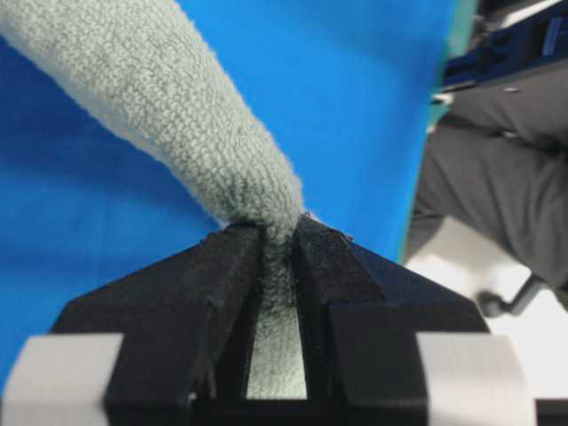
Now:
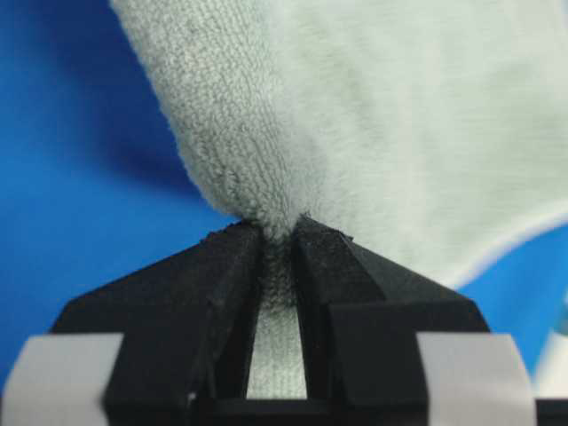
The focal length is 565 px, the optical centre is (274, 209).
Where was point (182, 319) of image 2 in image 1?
on the gripper
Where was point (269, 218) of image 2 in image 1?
moved
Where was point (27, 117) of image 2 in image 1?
out of view
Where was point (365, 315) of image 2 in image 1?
on the gripper
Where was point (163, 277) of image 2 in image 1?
on the gripper
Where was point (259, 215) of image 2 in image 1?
moved
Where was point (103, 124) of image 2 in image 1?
out of view
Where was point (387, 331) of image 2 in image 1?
on the gripper
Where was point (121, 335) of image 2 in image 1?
on the gripper
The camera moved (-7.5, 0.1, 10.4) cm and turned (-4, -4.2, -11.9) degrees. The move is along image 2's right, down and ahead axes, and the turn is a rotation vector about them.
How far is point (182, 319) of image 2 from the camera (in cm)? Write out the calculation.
In image 1: it moves with the camera, so can't triangulate
Depth by eye ≈ 8.8 cm
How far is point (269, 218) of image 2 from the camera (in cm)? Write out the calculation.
In image 1: it moved, so can't triangulate
Depth by eye ≈ 14.9 cm
